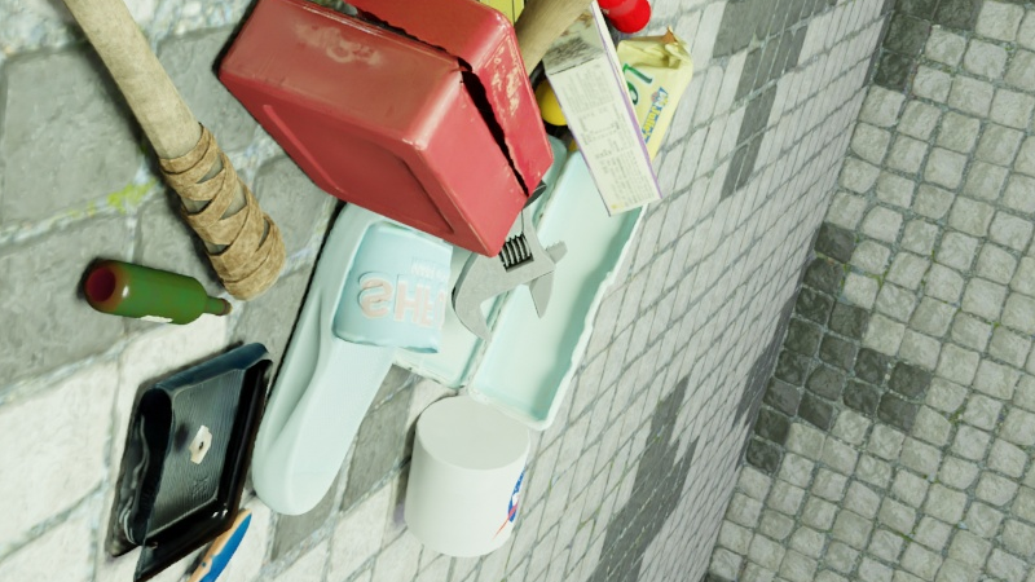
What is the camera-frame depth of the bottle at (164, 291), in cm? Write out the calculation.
Edges: (81, 279), (230, 312)
Actual size parallel to the image plane ≈ 7.4 cm
Size in the image = sqrt((230 - 81)^2 + (312 - 279)^2) = 153 px
Focal length ≈ 1190 px
Depth = focal length * actual size / size in the image = 1190 * 7.4 / 153 = 57.6 cm
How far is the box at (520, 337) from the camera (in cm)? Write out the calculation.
Edges: (576, 151), (397, 365)
Actual size parallel to the image plane ≈ 20.0 cm
Size in the image = sqrt((576 - 397)^2 + (365 - 151)^2) = 279 px
Depth = focal length * actual size / size in the image = 1190 * 20.0 / 279 = 85.3 cm
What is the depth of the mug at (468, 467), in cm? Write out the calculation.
Edges: (468, 395), (468, 557)
Actual size parallel to the image plane ≈ 13.4 cm
Size in the image = 557 - 395 = 162 px
Depth = focal length * actual size / size in the image = 1190 * 13.4 / 162 = 98.4 cm
